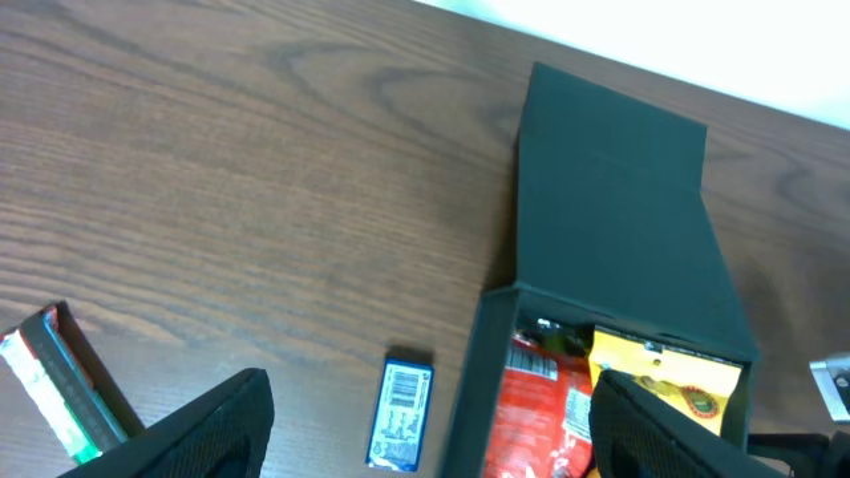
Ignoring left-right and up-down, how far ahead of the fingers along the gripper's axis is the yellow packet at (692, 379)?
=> 17.8cm from the fingertips.
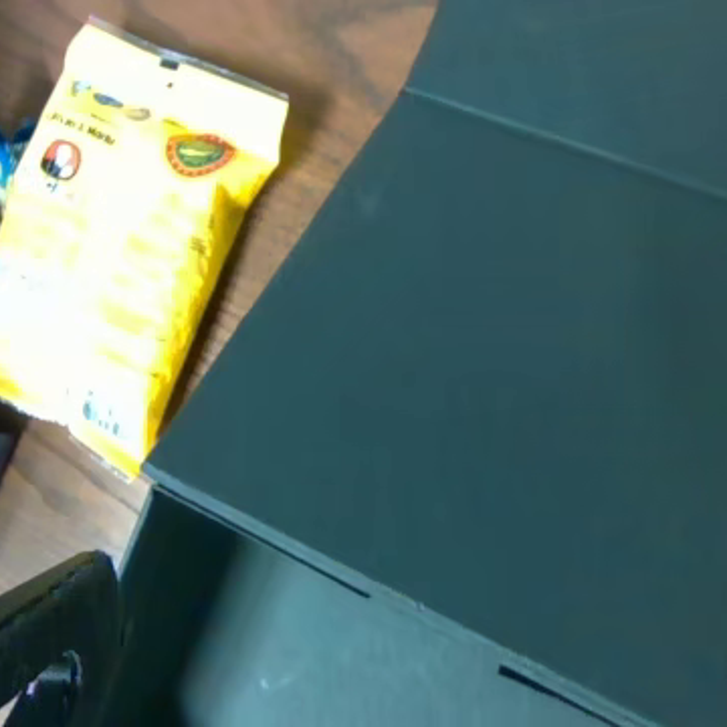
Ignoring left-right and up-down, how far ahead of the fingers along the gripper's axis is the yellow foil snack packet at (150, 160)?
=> 20.5cm from the fingertips.
